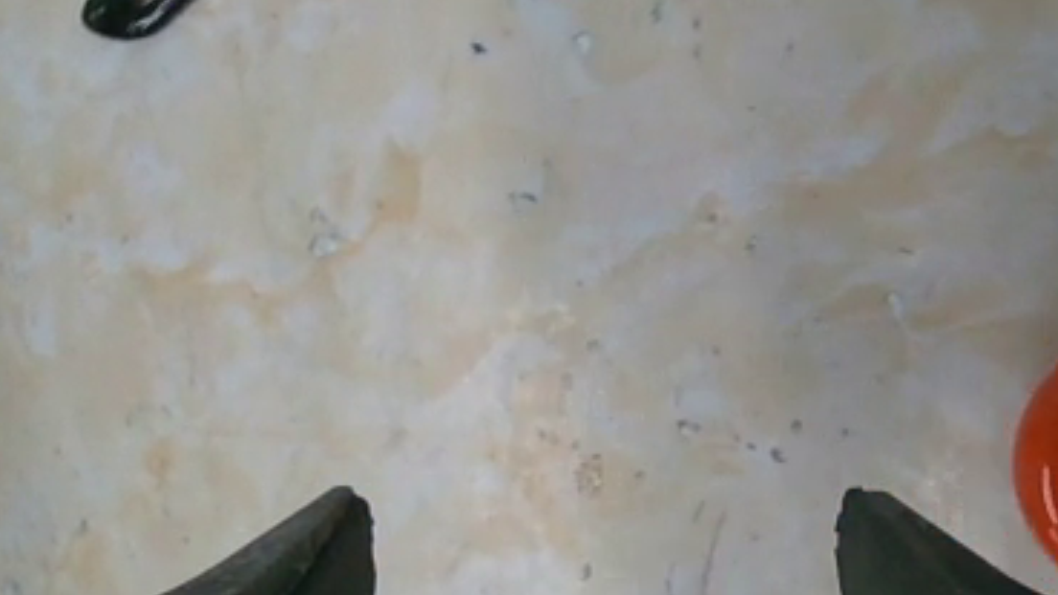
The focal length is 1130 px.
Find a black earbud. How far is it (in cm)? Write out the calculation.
Pixel: (113, 10)
Edge pixels: (84, 7), (185, 7)
Apparent size = 185 - 84 = 101 px
Real size: about 2.6 cm
Distance = focal length * real size / apparent size = 1130 * 2.6 / 101 = 29.1 cm
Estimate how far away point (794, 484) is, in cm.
23.0
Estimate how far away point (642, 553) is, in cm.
24.8
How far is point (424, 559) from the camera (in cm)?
27.4
